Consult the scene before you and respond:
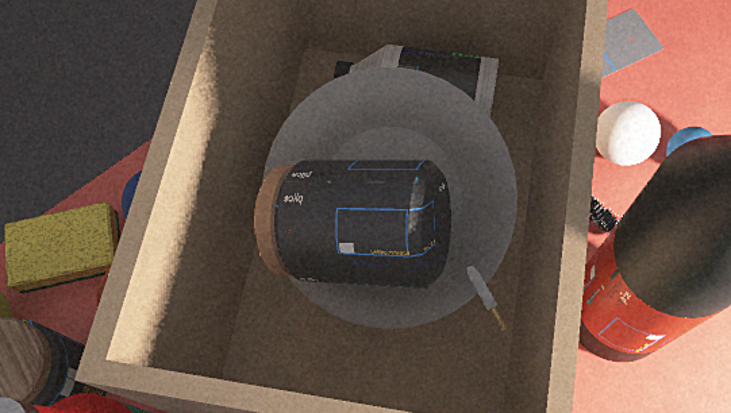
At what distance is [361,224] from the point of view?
16.98 inches

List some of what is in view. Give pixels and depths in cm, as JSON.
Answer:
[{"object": "bottle", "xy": [706, 234], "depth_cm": 35.4}, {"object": "plug", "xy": [483, 290], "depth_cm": 48.7}, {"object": "jar", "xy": [14, 365], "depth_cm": 49.5}, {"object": "sponge", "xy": [61, 247], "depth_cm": 62.2}]

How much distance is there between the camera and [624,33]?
0.70 metres

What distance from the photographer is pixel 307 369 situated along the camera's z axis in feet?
1.93

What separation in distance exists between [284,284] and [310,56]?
0.23 meters

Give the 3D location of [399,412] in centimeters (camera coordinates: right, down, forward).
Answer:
(1.7, 10.6, 36.0)

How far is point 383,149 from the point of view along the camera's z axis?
52.2 centimetres

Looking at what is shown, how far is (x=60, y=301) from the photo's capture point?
2.062ft

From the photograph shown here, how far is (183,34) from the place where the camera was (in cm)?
115.0

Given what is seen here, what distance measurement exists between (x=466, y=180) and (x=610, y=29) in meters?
0.30

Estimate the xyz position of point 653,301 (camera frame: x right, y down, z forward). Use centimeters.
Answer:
(17.8, 5.9, 42.8)

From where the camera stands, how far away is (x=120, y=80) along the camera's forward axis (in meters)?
1.13

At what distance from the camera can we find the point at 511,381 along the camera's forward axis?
0.54m
